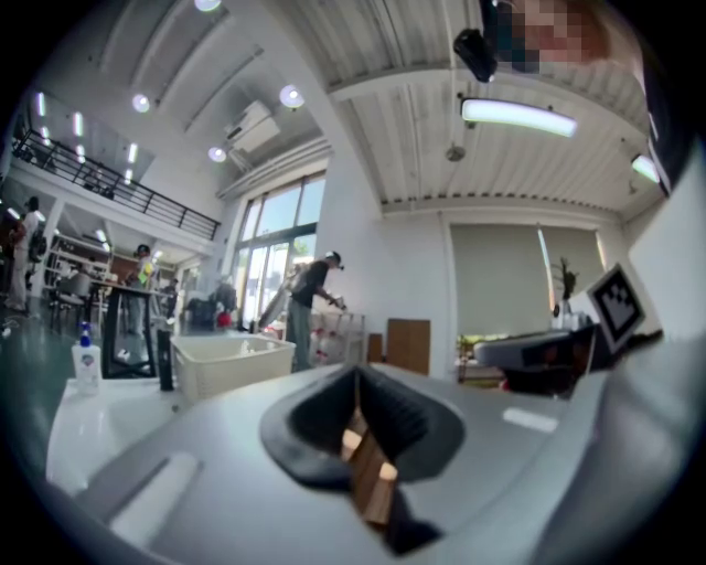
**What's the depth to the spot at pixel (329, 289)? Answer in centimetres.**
274.3

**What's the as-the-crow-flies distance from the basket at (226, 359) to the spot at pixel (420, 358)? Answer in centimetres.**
228.1

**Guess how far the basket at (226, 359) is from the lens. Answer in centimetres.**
31.3

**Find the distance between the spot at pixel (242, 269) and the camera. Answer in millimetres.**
4071

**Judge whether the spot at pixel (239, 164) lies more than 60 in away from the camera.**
yes

